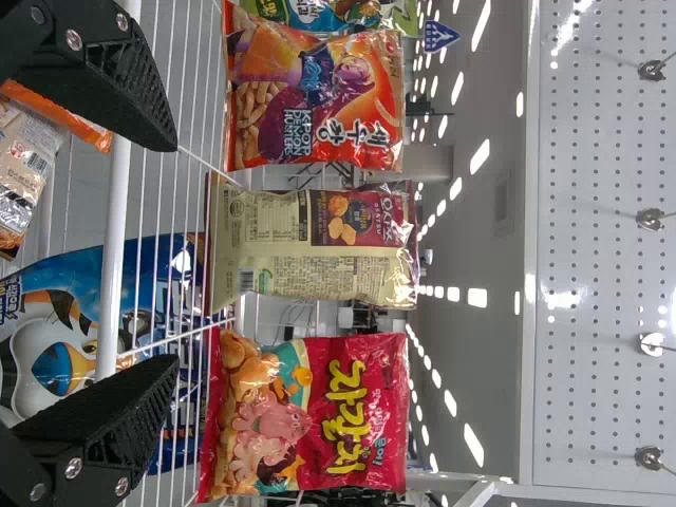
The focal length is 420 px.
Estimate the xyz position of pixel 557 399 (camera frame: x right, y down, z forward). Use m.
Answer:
(0.250, 0.174, 0.481)

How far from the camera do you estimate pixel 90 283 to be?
17.57 inches

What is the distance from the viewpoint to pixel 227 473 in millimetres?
420

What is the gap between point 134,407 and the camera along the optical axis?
126mm

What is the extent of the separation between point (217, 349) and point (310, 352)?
0.103 m

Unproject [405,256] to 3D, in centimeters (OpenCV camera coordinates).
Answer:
(7.3, 0.6, 49.2)

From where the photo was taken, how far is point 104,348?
0.264m

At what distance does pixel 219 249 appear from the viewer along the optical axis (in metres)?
0.440

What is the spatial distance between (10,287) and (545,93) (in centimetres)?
63.6

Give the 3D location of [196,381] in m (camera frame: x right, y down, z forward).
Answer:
(-0.159, 0.143, 0.453)

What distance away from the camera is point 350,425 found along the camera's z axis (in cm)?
44.7

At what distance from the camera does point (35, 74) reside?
108mm

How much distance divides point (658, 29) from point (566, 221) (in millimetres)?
256

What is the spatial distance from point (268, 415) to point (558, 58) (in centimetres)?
53.0

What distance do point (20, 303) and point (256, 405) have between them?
0.263m

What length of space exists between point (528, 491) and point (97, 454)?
0.517 metres

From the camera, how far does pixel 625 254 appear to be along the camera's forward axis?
481 millimetres

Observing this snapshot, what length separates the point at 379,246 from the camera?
18.42 inches
